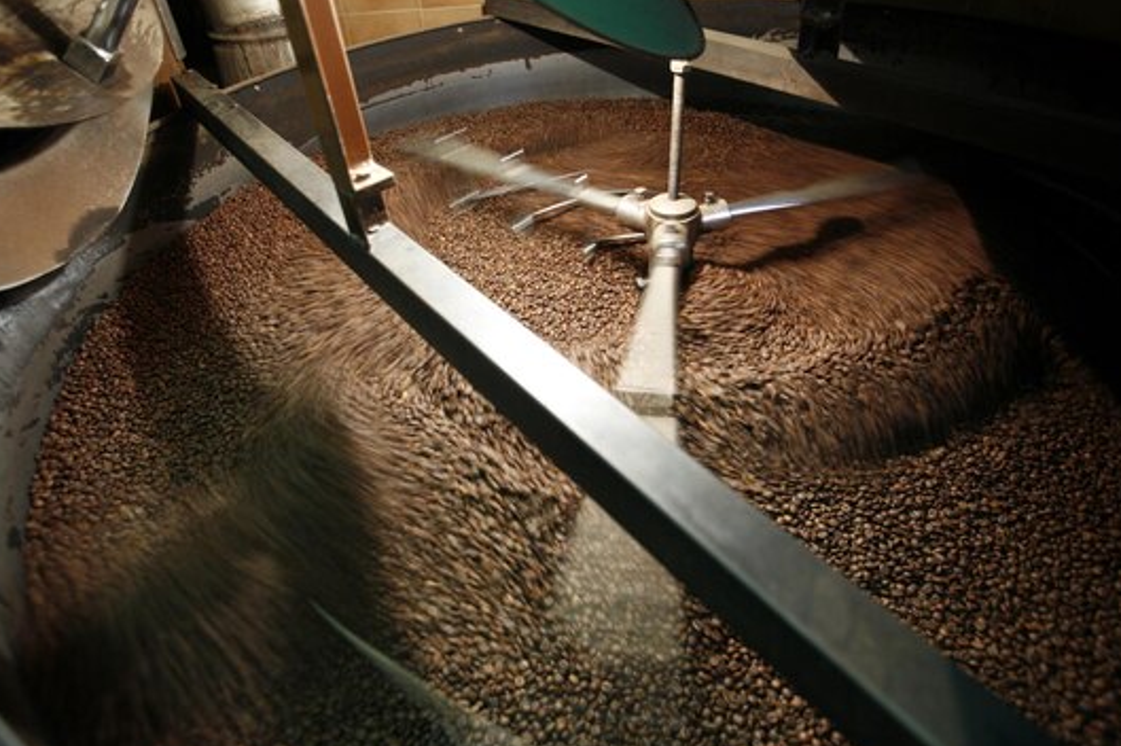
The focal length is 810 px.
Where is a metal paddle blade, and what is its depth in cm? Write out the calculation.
Location: (511, 172)
Opposite edges: (407, 145), (617, 204)
Span in pixels = sqrt((617 - 407)**2 + (204 - 145)**2) = 218 px
True span ~ 51.3 cm
Distance from the camera = focal length * true span / span in pixels = 810 * 51.3 / 218 = 190.6 cm
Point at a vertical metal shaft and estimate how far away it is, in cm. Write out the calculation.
Location: (677, 128)
Opposite edges: (672, 198), (681, 62)
Span in pixels = sqrt((681 - 672)**2 + (198 - 62)**2) = 136 px
True span ~ 23.7 cm
Distance from the camera = focal length * true span / span in pixels = 810 * 23.7 / 136 = 141.2 cm
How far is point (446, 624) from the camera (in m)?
1.190
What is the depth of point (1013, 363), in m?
1.391
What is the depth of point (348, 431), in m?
1.373
